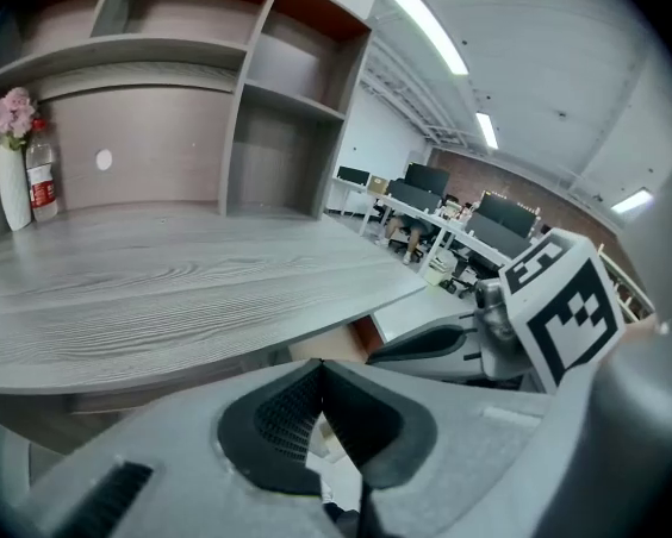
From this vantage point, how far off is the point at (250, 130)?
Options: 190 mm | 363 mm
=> 363 mm
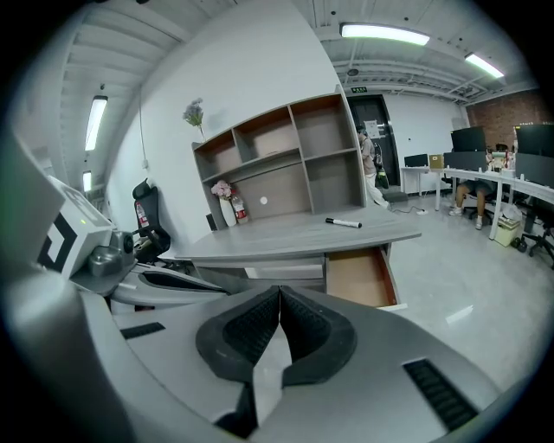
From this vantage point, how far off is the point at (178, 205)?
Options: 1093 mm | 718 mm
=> 1093 mm
